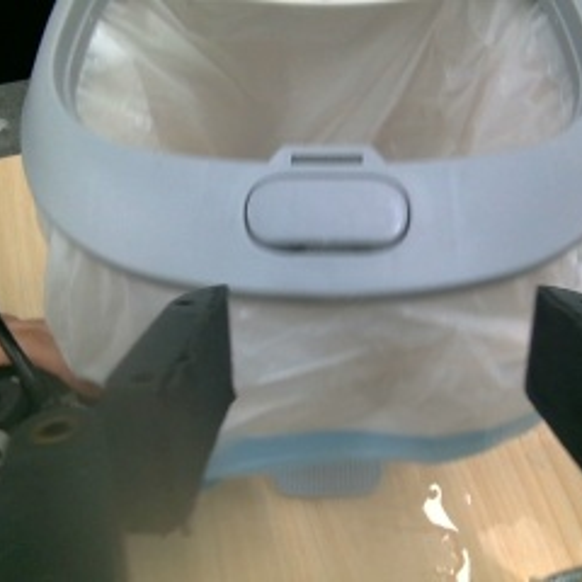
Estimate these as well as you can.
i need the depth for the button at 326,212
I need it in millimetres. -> around 133 mm
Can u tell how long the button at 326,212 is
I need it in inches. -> around 1.6 in
